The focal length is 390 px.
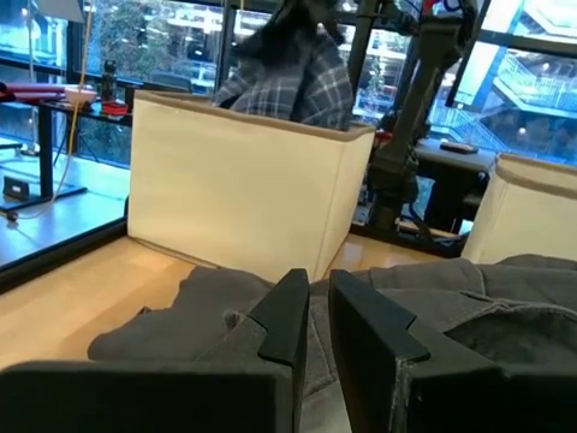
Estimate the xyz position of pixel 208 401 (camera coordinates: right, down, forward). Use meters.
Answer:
(-0.007, 0.017, 0.034)

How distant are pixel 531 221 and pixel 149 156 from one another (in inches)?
17.28

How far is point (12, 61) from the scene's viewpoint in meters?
3.398

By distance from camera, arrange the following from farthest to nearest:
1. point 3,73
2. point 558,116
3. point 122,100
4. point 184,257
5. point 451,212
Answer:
point 3,73 > point 558,116 > point 122,100 > point 451,212 > point 184,257

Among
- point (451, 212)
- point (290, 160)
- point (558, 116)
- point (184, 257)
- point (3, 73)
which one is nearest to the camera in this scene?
point (290, 160)

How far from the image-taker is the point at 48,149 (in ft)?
8.806

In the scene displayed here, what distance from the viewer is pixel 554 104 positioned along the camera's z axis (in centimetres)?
287.2

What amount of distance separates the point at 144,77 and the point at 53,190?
1241 millimetres

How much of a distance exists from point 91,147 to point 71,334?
12.366 ft

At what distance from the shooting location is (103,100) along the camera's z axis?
7.646ft

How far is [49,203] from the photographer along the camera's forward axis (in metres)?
2.840

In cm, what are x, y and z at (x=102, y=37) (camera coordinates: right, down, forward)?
(-163.6, -157.2, 334.7)

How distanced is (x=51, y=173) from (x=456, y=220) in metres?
2.819

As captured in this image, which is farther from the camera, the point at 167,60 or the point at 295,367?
the point at 167,60

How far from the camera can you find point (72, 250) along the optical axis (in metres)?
0.474

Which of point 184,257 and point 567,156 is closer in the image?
point 184,257

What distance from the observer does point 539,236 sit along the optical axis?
361 mm

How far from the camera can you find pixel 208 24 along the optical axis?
321.5cm

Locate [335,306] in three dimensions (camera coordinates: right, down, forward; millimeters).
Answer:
(11, 21, 92)

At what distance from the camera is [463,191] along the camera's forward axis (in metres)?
1.020

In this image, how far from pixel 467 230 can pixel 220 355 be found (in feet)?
3.408

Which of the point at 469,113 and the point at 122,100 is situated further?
the point at 469,113

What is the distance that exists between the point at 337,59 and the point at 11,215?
2750mm
